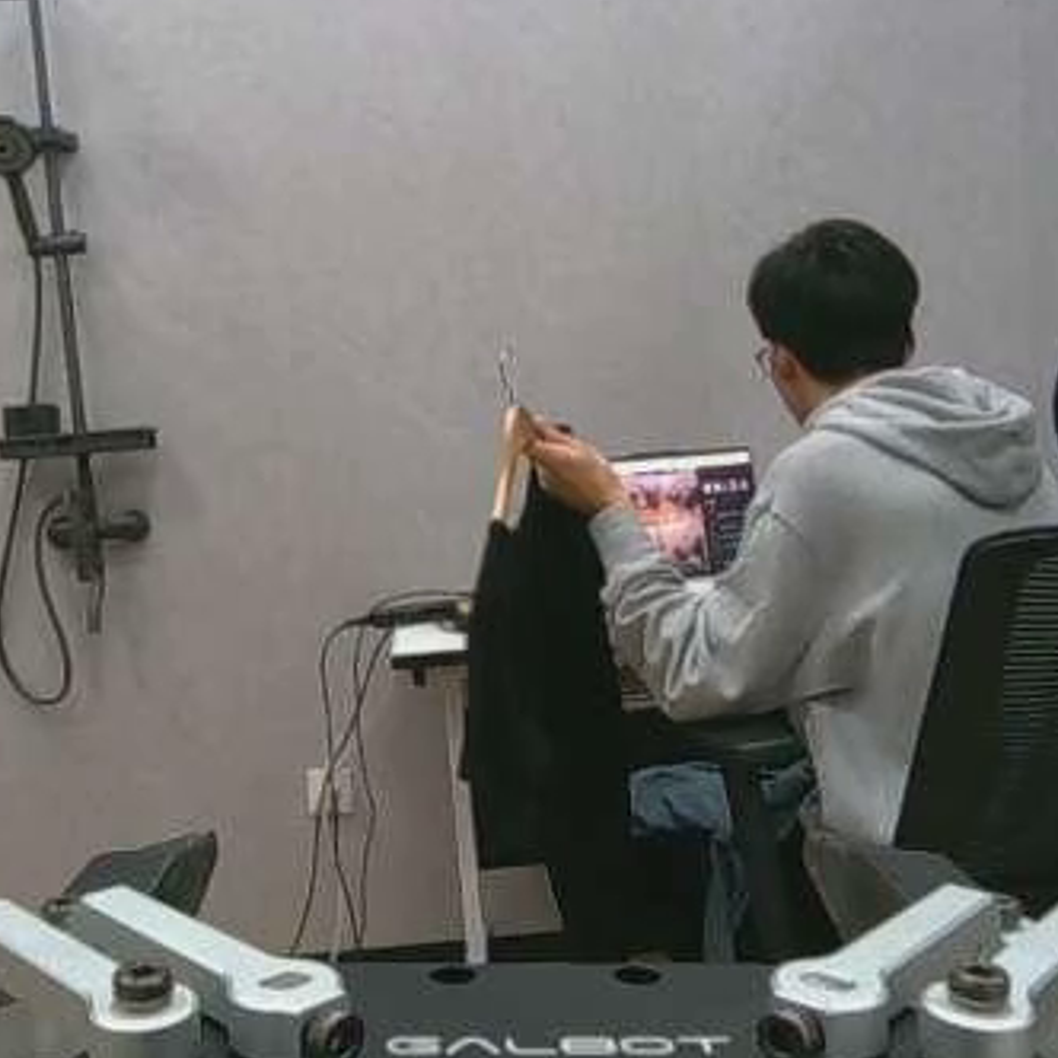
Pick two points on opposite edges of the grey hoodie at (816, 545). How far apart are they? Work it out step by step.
Real span ~ 43.5 cm
Opposite edges: (725, 711), (913, 371)
Span in the image = sqrt((913 - 725)**2 + (711 - 371)**2) = 389 px
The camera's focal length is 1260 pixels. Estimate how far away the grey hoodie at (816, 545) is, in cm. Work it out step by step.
Depth = focal length * real span / span in the image = 1260 * 43.5 / 389 = 140.9 cm
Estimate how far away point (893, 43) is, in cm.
234.1
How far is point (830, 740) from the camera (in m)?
1.38
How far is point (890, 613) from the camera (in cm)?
132.5
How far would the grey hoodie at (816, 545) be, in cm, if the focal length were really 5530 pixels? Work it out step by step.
Depth = focal length * real span / span in the image = 5530 * 43.5 / 389 = 618.4 cm
